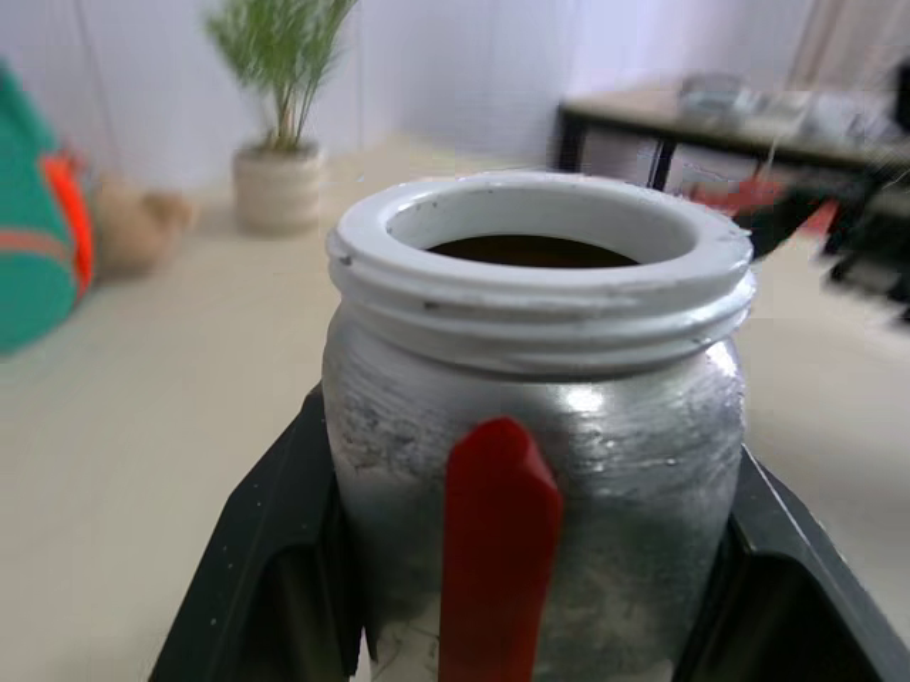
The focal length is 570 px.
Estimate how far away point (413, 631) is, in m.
0.063
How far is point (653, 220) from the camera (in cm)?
6.7
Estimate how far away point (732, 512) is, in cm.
6.2
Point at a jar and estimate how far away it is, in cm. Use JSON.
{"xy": [612, 361], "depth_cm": 5.3}
